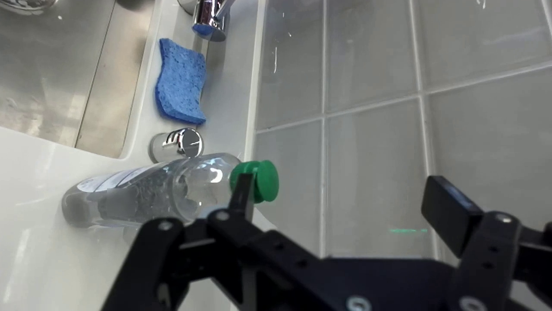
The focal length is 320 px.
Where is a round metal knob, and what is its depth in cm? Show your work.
Position in the image: (177, 144)
Endpoints: (149, 148), (202, 140)
Apparent span = √((202 − 149)² + (148 − 140)²) = 54 px
True span ≈ 6.6 cm
Depth = focal length × true span ÷ apparent span = 320 × 6.6 ÷ 54 = 39.1 cm
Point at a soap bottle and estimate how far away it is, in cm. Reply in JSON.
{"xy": [161, 190], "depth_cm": 23.2}
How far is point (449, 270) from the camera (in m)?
0.091
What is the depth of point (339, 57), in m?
0.369
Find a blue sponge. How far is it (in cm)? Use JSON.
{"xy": [180, 82], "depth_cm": 43.3}
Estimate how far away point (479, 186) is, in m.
0.253
